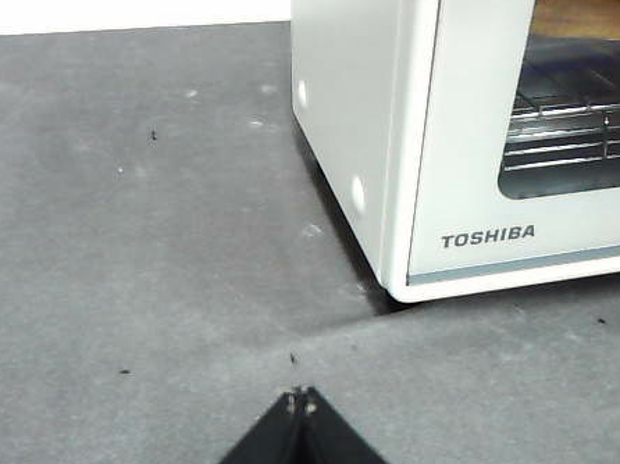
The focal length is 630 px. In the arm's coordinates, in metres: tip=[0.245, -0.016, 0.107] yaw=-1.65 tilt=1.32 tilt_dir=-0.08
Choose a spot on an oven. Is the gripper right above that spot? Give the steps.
Oven: at (515, 113)
Where the gripper would land: below the picture
Gap right in the picture ≈ 0.080 m
Gap up in the picture ≈ 0.147 m
Picture right, in the arm's axes = (cos(yaw), sin(yaw)) = (cos(-1.65), sin(-1.65)) = (-0.079, -0.997)
Picture up, in the arm's axes = (-sin(yaw), cos(yaw)) = (0.997, -0.079)
Move = gap right × picture right + gap up × picture up = 0.080 × (-0.079, -0.997) + 0.147 × (0.997, -0.079) = (0.140, -0.091) m
Goal = tip + move = (0.245, -0.016) + (0.140, -0.091) = (0.385, -0.107) m
Length of the move = √(0.140² + (-0.091)²) = 0.167 m
Lined up (within 0.02 m)? 0.167 ≥ 0.02, so no
